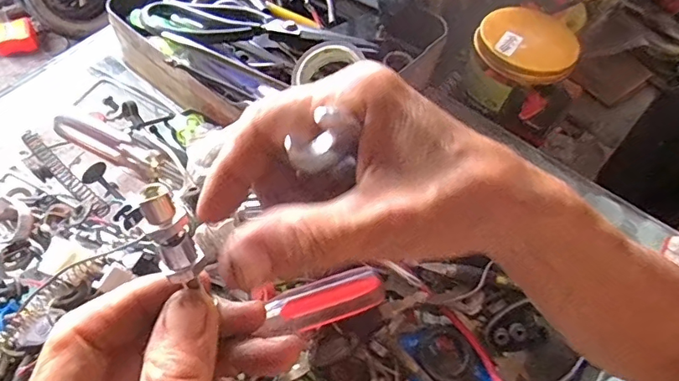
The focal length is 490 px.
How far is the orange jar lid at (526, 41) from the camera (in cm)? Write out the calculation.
Opposite edges: (472, 45), (581, 46)
Physical span ≈ 9.2 cm
Apparent span = √((581 - 472)² + (46 - 45)²) = 109 px
Depth = focal length × physical span / apparent span = 490 × 9.2 / 109 = 41.4 cm
